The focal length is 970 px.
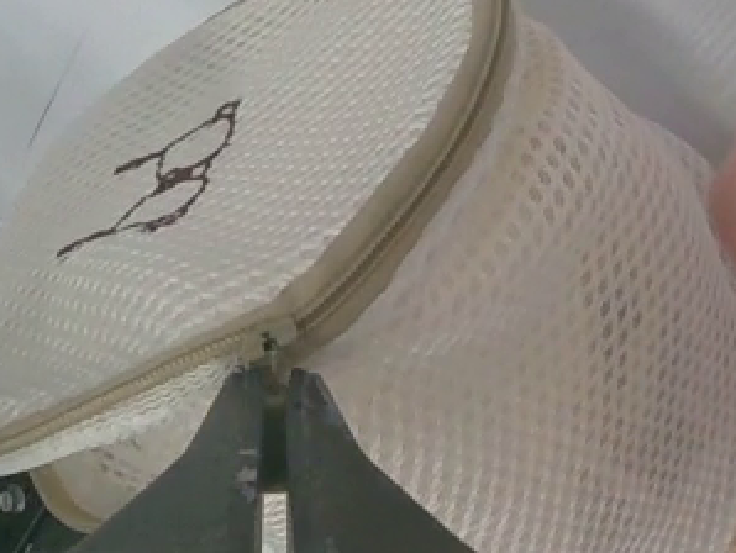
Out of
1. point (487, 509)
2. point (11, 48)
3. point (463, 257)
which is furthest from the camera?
point (11, 48)

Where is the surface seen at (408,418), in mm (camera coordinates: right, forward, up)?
(7, 166, -24)

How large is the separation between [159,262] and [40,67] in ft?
1.010

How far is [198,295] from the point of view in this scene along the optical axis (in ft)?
0.525

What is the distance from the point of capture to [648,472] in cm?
21.5

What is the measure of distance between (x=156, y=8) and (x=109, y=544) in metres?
0.360

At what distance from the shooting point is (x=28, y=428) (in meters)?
0.170

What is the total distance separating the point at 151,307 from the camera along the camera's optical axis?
0.168m

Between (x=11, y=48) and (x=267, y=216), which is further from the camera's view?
(x=11, y=48)

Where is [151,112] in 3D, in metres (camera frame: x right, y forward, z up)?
(-0.055, 0.239, 0.041)

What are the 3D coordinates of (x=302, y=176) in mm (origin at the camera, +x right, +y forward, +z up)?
(-12, 172, 18)

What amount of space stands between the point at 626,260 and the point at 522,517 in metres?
0.055

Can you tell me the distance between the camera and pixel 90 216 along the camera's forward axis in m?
0.222

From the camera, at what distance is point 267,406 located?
12.5 centimetres

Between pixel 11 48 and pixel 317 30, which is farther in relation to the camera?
pixel 11 48

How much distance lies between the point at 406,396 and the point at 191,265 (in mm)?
45

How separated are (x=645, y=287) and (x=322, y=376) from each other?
7.9cm

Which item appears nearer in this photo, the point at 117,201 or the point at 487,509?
the point at 487,509

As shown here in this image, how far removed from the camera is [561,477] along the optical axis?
197 millimetres

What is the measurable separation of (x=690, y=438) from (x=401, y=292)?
100mm

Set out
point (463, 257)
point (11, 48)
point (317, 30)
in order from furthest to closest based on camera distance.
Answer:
point (11, 48) > point (317, 30) > point (463, 257)

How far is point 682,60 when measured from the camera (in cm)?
29.4

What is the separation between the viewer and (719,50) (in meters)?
0.289
